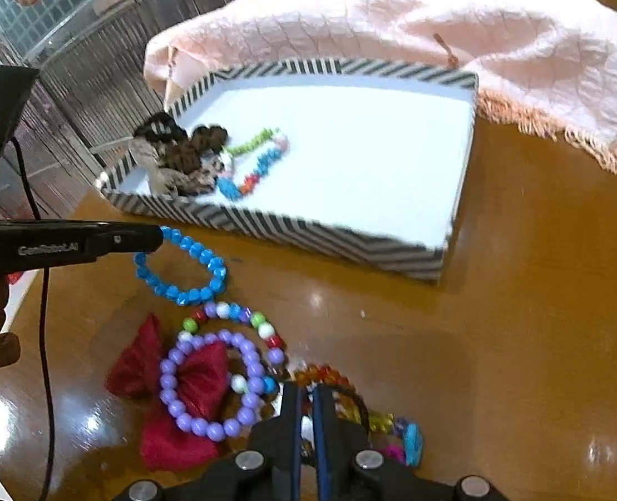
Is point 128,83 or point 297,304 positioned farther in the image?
point 128,83

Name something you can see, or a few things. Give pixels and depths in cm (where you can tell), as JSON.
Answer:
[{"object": "purple bracelet", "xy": [205, 386]}, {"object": "thin black hair band", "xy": [354, 396]}, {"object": "striped tray", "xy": [294, 231], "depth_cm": 21.6}, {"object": "amber bead bracelet", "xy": [324, 372]}, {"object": "mixed-colour bead bracelet", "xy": [249, 322]}, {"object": "pink fringed cloth", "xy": [483, 25]}]

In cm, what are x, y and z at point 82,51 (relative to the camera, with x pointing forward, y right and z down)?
(73.8, -66.8, -64.4)

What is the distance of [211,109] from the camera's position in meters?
0.407

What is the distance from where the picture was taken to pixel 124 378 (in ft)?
0.631

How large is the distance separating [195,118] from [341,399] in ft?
1.239

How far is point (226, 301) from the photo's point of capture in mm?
224

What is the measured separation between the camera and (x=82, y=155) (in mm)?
1160

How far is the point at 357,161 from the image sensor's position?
0.903 ft

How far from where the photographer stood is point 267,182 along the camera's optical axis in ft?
0.938

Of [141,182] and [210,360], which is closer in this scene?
[210,360]

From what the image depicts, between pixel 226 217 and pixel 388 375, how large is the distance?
0.506 feet

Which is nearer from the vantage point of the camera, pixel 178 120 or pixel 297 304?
pixel 297 304

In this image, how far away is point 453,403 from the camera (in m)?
0.152

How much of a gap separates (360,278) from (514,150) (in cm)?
19.3

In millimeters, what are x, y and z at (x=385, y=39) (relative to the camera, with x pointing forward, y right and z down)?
(326, 86, -242)

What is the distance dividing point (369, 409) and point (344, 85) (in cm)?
33.3

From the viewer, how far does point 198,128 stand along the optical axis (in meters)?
0.330
